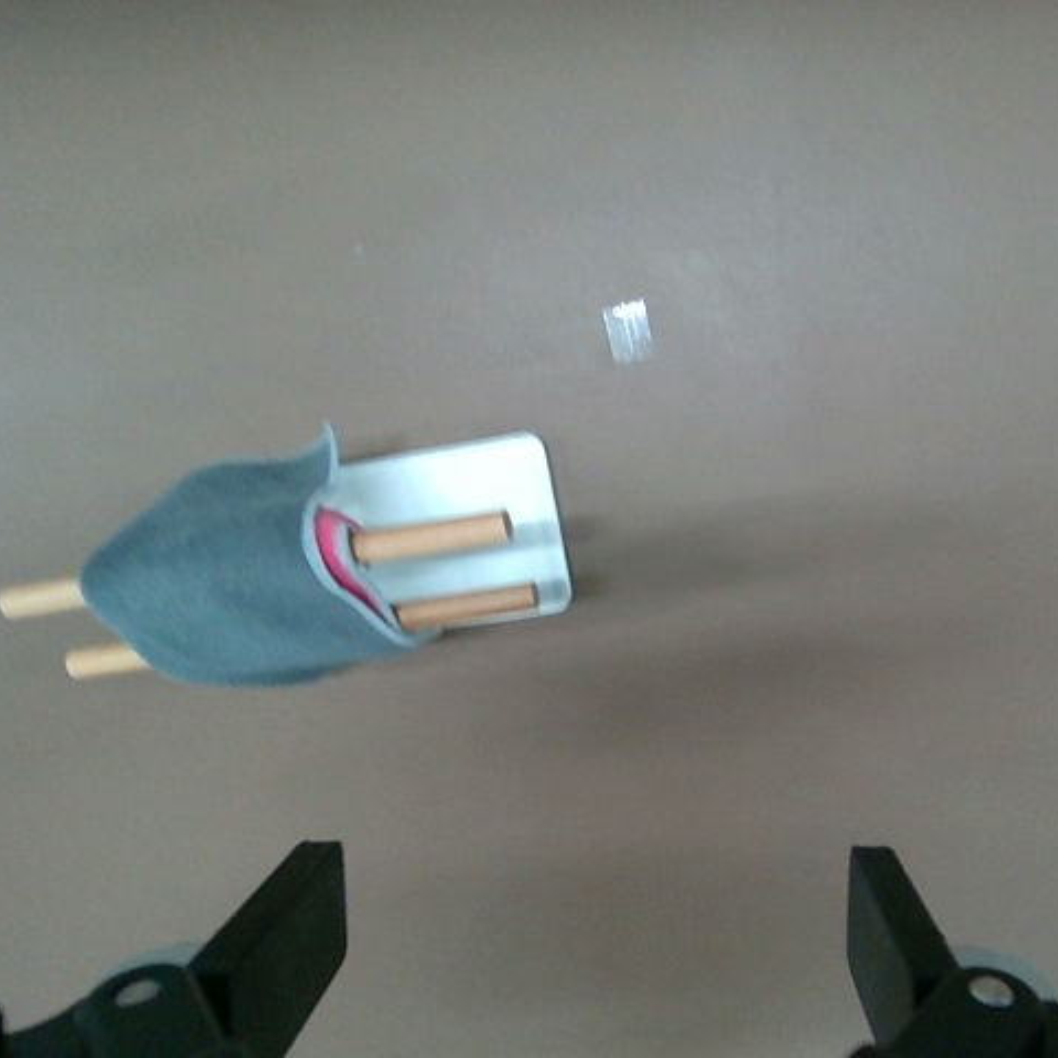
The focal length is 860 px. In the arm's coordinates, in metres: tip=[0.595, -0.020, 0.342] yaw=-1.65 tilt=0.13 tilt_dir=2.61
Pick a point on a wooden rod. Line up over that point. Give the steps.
Wooden rod: pixel (111, 660)
Where the gripper would land: (670, 524)
Offset right in the image: about -0.276 m
Offset up in the image: about -0.045 m
Image right, in the arm's axes = (cos(yaw), sin(yaw)) = (cos(-1.65), sin(-1.65)) = (-0.079, -0.997)
Image up, in the arm's axes = (-sin(yaw), cos(yaw)) = (0.997, -0.079)
Move = offset right * image right + offset up * image up = -0.276 * (-0.079, -0.997) + (-0.045) * (0.997, -0.079) = (-0.023, 0.279) m
Target = tip + move = (0.595, -0.020) + (-0.023, 0.279) = (0.572, 0.259) m
Distance to move = sqrt((-0.023)^2 + 0.279^2) = 0.280 m
Lined up to begin with (within 0.02 m)? 0.280 >= 0.02, so no
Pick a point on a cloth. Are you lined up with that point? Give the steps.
Cloth: pixel (219, 585)
Where the gripper would land: (670, 524)
Offset right in the image: about -0.194 m
Offset up in the image: about 0.003 m
Image right, in the arm's axes = (cos(yaw), sin(yaw)) = (cos(-1.65), sin(-1.65)) = (-0.079, -0.997)
Image up, in the arm's axes = (-sin(yaw), cos(yaw)) = (0.997, -0.079)
Move = offset right * image right + offset up * image up = -0.194 * (-0.079, -0.997) + 0.003 * (0.997, -0.079) = (0.018, 0.193) m
Target = tip + move = (0.595, -0.020) + (0.018, 0.193) = (0.613, 0.173) m
Distance to move = sqrt(0.018^2 + 0.193^2) = 0.194 m
Lined up (within 0.02 m)? 0.194 >= 0.02, so no
